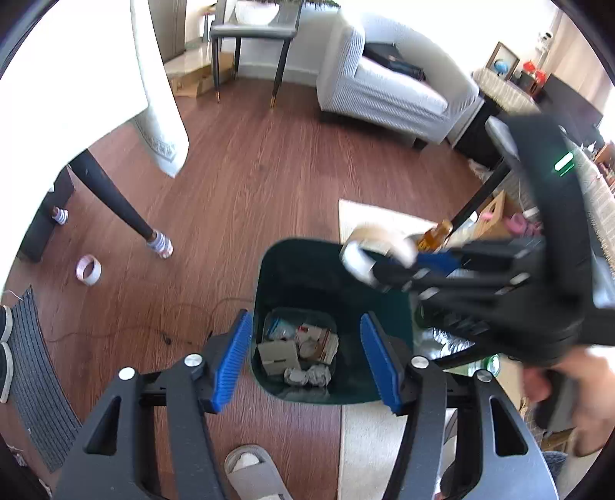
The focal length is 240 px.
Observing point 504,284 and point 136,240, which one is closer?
point 504,284

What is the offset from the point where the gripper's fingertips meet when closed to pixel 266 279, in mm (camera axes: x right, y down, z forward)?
(-60, 3, 228)

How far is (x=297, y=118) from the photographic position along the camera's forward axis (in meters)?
1.022

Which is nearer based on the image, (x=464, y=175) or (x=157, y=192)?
(x=157, y=192)

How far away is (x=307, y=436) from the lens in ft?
1.394

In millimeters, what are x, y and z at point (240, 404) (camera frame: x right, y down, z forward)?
(-144, 335, 437)

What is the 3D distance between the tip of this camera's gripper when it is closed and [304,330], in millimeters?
423

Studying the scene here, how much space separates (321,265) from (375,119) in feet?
2.904

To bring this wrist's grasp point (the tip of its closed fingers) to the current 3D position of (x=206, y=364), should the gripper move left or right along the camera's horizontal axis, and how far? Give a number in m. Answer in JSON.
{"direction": "left", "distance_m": 0.034}

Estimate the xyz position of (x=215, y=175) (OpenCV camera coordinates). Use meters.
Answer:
(-0.308, -0.273, 0.740)

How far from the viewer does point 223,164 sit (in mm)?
774

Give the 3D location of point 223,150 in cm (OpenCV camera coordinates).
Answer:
(-31.5, -40.2, 81.1)

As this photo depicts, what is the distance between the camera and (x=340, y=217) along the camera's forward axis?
74.9 cm

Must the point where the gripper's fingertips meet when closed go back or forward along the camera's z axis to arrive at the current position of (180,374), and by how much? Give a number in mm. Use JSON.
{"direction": "back", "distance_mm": 67}

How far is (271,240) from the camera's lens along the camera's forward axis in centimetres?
66.0

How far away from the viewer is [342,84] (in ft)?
2.587

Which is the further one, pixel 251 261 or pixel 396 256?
pixel 251 261

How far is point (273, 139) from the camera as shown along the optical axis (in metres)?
0.899

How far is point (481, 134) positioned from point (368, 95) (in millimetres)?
1025

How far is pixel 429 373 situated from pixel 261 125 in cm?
109.6

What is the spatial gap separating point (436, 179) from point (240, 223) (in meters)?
0.972

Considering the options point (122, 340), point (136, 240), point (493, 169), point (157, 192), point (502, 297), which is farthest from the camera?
point (493, 169)

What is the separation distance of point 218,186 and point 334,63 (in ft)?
2.239

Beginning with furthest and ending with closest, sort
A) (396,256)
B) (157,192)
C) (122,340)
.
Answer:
(157,192), (122,340), (396,256)

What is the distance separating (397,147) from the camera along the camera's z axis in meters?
1.088

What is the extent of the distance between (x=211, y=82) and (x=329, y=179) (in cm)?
100.0

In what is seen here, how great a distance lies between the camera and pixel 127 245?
1.810 ft
